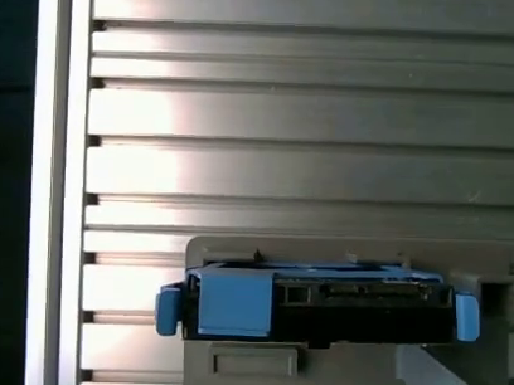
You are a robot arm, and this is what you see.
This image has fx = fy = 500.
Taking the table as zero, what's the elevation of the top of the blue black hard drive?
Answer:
0.166 metres.
